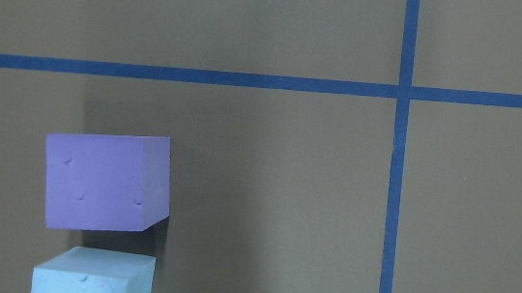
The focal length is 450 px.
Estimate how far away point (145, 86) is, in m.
0.338
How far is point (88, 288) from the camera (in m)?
0.286
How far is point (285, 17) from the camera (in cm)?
33.7
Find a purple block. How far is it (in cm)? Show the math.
Position in the image: (107, 181)
Edge pixels: (46, 181), (168, 184)
Apparent size = √((168 − 46)² + (184 − 181)²) = 122 px
True size ≈ 7.9 cm
Depth = focal length × true size / apparent size = 450 × 7.9 / 122 = 29.1 cm
